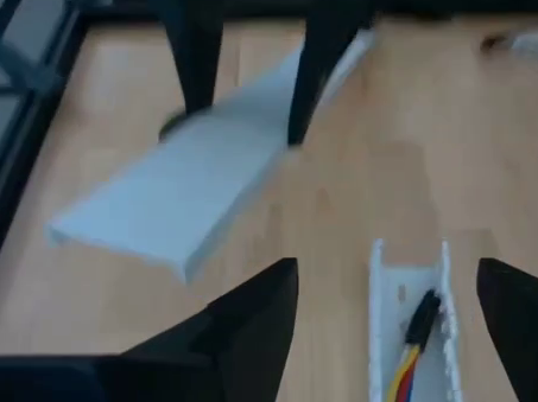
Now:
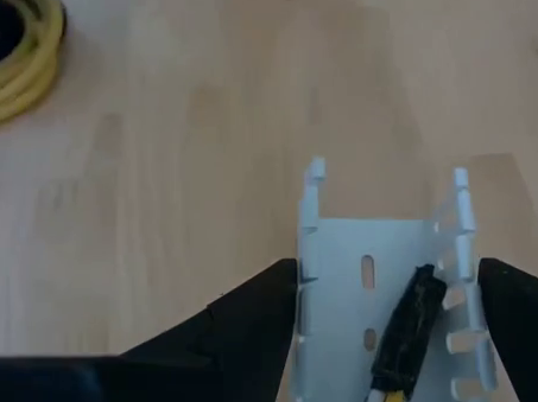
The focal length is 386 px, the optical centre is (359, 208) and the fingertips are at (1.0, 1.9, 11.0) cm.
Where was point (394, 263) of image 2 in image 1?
[415, 289]
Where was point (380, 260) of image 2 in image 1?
[408, 287]
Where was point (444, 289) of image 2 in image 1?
[439, 302]
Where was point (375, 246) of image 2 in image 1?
[406, 280]
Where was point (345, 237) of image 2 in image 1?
[391, 276]
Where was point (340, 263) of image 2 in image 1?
[388, 289]
